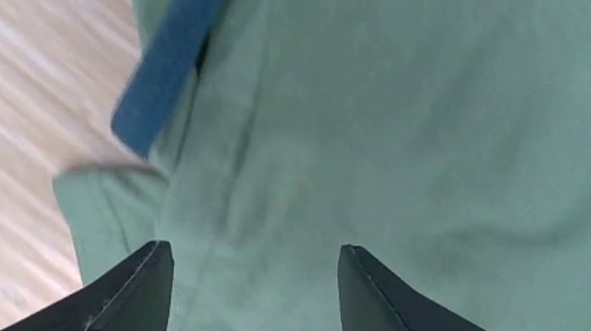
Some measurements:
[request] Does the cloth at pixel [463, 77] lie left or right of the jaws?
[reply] right
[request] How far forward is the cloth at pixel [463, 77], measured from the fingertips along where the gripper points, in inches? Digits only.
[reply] 2.7
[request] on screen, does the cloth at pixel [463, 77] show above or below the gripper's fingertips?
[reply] above
